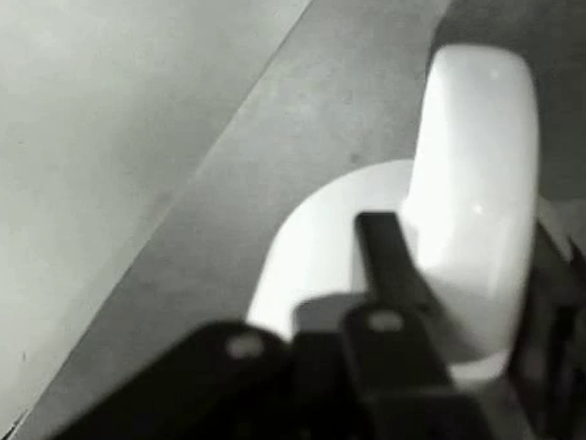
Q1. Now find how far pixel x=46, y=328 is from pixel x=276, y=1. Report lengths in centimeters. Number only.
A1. 67.1

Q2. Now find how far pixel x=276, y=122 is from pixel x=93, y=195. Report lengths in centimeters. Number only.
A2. 112.6

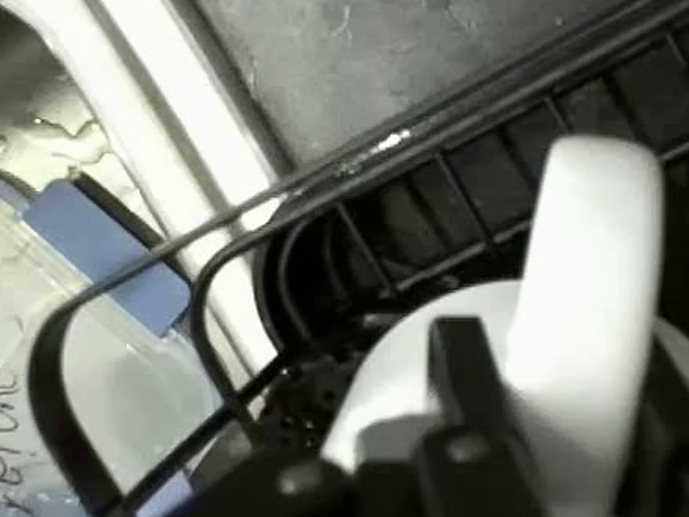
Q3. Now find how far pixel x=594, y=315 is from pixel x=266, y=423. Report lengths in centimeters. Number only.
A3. 14.3

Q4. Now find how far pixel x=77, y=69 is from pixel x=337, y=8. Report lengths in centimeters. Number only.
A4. 7.8

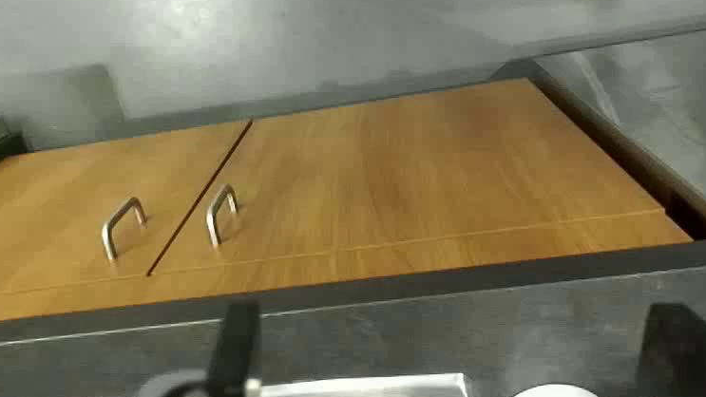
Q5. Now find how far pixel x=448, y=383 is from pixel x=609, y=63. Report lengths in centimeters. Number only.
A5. 73.5

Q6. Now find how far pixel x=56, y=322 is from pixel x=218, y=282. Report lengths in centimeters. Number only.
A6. 13.5

